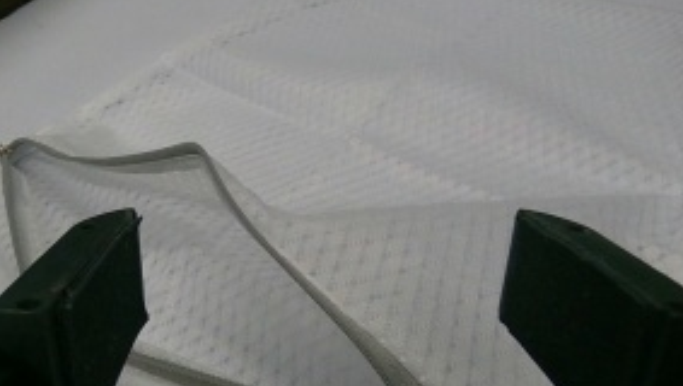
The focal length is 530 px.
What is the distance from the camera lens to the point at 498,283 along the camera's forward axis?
0.186 m

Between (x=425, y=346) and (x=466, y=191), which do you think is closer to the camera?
(x=425, y=346)

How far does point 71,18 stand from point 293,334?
1.101ft

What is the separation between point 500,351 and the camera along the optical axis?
6.44 inches

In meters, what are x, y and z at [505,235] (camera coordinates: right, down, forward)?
(0.060, 0.016, 0.203)

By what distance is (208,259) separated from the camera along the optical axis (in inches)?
7.58

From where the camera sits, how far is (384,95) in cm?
27.6

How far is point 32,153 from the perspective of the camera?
241 millimetres

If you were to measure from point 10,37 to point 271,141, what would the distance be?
0.823 ft

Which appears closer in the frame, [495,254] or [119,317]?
[119,317]

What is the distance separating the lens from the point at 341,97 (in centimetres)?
27.7

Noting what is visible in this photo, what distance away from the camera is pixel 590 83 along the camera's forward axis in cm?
27.5

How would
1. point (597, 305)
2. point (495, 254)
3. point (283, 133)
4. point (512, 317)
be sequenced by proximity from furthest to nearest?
point (283, 133) → point (495, 254) → point (512, 317) → point (597, 305)

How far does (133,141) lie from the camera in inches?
10.20

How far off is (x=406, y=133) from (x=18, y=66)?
26.5cm

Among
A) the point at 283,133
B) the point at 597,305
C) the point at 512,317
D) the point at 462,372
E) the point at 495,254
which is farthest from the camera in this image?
the point at 283,133

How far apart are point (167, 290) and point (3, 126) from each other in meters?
0.174

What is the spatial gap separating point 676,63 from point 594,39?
4.1cm

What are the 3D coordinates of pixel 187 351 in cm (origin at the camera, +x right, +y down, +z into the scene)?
(-5.2, 5.3, 16.8)

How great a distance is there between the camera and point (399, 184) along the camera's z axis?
22.7 cm

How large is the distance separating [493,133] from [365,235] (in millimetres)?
86

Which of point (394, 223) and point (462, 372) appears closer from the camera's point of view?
point (462, 372)

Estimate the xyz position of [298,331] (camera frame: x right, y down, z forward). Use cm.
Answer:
(-1.5, 4.6, 17.0)
